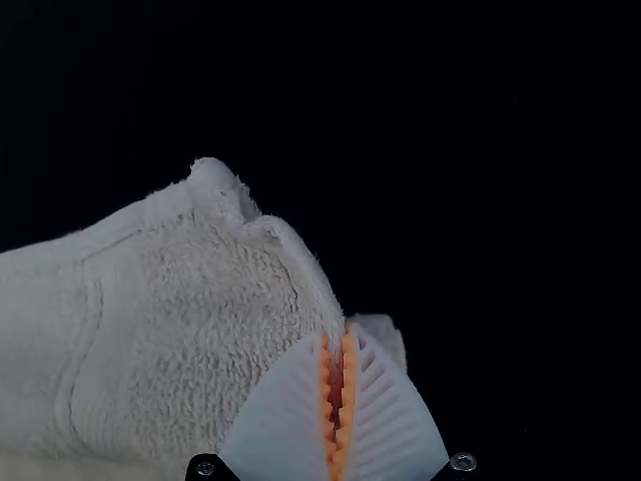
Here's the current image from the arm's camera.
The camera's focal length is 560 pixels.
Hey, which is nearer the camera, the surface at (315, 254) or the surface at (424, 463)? surface at (424, 463)
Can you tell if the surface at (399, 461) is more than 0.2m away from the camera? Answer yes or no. No.
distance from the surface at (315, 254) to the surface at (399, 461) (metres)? 0.129
